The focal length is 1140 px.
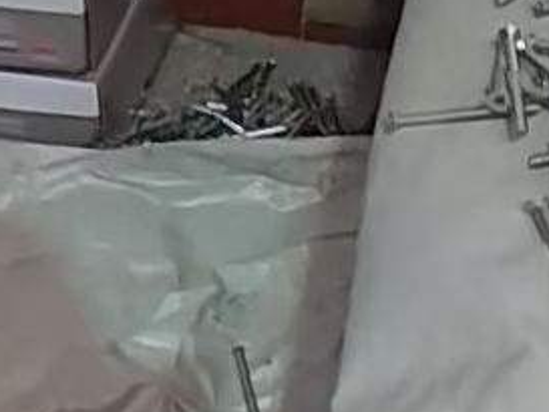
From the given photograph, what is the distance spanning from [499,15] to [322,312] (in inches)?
14.93

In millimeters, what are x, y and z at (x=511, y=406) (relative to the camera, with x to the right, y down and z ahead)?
(94, 80, 453)

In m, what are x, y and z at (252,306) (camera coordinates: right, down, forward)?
(-0.019, 0.087, 0.989)

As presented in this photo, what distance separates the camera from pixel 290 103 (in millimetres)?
1306

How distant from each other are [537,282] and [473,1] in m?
0.23

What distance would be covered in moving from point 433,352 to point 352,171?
0.62 metres

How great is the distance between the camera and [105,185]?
106.3cm

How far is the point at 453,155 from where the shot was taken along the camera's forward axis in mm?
602

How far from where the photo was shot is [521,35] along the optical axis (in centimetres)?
64.9

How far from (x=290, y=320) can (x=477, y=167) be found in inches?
16.65

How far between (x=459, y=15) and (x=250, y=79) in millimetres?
683

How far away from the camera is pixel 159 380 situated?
927mm

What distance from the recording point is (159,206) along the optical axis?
1063mm

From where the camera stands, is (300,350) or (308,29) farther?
(308,29)

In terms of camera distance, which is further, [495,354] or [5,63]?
[5,63]

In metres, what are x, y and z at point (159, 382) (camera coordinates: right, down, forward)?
(-0.091, 0.141, 0.921)

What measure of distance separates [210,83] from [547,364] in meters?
0.91

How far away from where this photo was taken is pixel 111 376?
92.4 cm

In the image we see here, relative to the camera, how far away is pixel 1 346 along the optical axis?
0.95 metres

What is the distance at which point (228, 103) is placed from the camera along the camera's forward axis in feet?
4.29

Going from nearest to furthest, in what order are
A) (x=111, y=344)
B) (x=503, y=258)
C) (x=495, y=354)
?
1. (x=495, y=354)
2. (x=503, y=258)
3. (x=111, y=344)

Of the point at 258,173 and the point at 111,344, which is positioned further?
the point at 258,173

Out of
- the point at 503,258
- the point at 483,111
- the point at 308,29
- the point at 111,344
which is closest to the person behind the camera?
the point at 503,258
